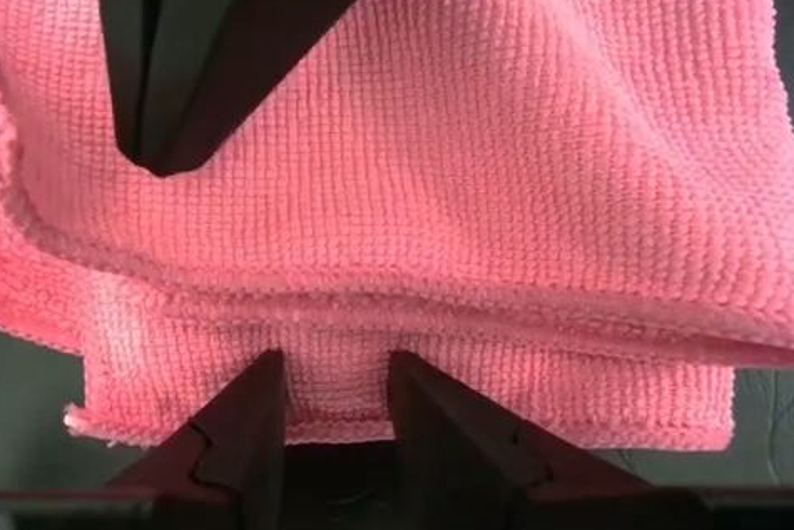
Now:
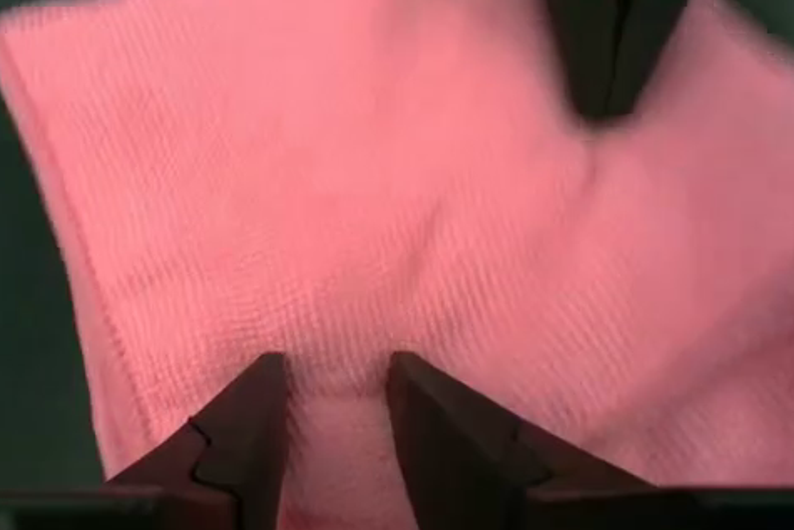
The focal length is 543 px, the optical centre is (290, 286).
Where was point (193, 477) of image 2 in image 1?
on the gripper
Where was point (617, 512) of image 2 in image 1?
on the gripper
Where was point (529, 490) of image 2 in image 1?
on the gripper
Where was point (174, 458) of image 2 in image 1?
on the gripper
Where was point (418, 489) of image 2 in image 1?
on the gripper
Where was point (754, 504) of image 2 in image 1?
on the gripper
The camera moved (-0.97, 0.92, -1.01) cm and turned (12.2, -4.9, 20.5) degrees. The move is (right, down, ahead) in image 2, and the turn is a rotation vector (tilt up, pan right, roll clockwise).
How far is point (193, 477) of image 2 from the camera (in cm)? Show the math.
Match in image 1: it moves with the camera, so can't triangulate
Estimated depth: about 6.0 cm
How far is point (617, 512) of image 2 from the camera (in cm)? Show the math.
Match in image 1: it moves with the camera, so can't triangulate
Estimated depth: about 4.3 cm
